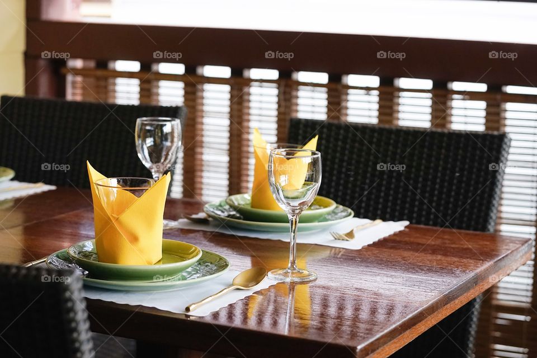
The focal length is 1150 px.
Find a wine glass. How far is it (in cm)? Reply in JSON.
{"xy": [294, 198], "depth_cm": 161.0}
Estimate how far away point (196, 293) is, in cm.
153.9
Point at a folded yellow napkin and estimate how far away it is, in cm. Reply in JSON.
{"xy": [128, 224], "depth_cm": 158.4}
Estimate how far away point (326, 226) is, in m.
1.913
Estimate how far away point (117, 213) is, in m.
1.601
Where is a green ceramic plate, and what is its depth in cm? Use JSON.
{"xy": [182, 281], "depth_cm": 154.1}
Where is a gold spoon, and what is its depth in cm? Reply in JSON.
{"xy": [238, 283], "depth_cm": 157.8}
